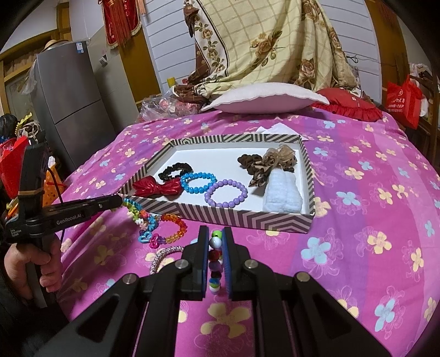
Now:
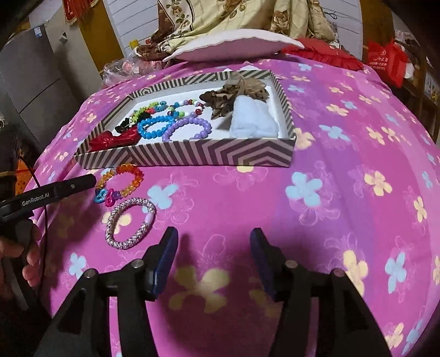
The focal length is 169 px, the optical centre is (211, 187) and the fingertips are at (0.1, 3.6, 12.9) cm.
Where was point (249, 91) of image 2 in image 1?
[281, 161]
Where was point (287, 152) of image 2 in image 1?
[307, 224]
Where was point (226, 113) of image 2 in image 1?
[262, 183]
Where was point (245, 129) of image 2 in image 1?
[276, 203]
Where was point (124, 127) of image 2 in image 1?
[167, 175]
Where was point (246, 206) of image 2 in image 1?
[270, 263]
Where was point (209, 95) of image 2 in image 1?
[247, 161]
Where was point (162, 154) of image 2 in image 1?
[207, 214]
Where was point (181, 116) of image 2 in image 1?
[220, 176]
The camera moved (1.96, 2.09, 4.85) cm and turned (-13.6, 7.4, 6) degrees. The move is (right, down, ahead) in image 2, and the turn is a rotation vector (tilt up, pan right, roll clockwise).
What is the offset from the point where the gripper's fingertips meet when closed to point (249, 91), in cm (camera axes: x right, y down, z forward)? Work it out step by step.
Match in image 1: (281, 161)
Lens distortion: too large to triangulate
Estimated depth ≈ 21.1 cm
Right of the camera ≈ 5.4 cm
Down from the camera ≈ -13.9 cm
Offset = (right, down, depth) - fingertips = (5.4, -13.9, 21.1) - (0.1, 3.6, 12.9) = (5.3, -17.5, 8.2) cm
Would closing now pinch that exact spot? no
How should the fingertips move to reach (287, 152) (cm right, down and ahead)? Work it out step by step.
Match in image 1: (307, 224)
Lens distortion: too large to triangulate
Estimated depth ≈ 14.5 cm
Right of the camera ≈ 7.1 cm
Down from the camera ≈ -3.3 cm
Offset = (right, down, depth) - fingertips = (7.1, -3.3, 14.5) - (0.1, 3.6, 12.9) = (7.0, -6.9, 1.6) cm
Would closing now pinch that exact spot? no
